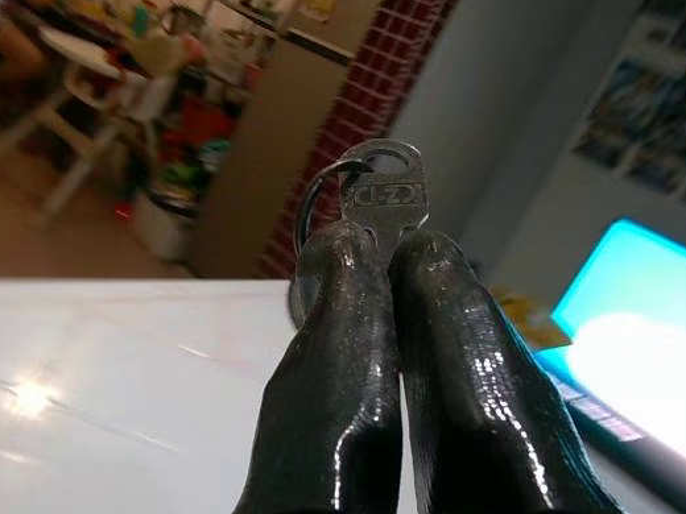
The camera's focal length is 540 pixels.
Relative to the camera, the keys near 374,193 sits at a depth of 11.5 centimeters.
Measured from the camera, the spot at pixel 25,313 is 35.4 centimeters away.
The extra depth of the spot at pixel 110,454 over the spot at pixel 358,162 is 16.6 centimeters.
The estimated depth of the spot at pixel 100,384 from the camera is 33.0 centimeters.
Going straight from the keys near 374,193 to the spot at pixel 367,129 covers 125.4 centimeters.
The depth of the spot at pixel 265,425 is 6.2 centimeters.
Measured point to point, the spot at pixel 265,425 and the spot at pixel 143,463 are 26.5 centimeters apart.
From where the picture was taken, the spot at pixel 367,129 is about 133.0 centimeters away.
